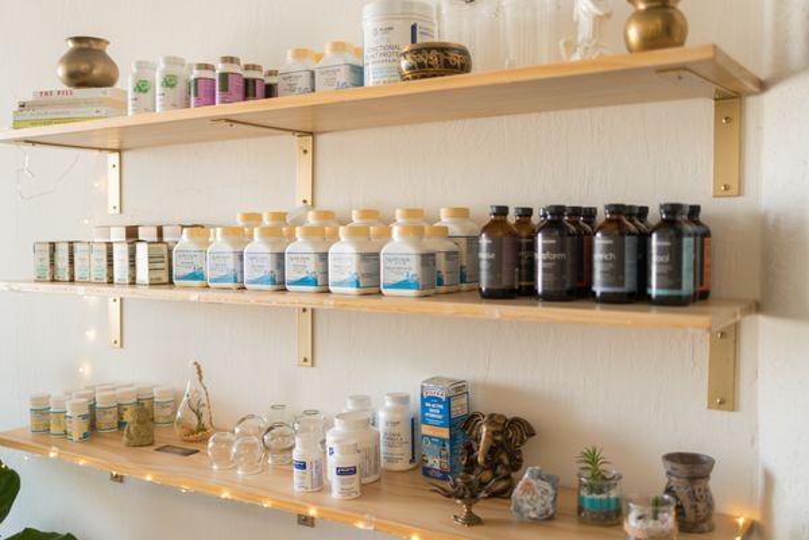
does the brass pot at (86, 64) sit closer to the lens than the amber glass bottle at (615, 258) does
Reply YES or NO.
NO
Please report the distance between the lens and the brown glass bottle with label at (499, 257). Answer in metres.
1.746 metres
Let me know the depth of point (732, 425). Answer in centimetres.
176.6 centimetres
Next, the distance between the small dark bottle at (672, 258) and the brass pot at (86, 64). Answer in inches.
48.0 inches
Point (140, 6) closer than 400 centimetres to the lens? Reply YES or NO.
YES
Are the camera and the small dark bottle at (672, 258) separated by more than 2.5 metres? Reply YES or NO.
NO
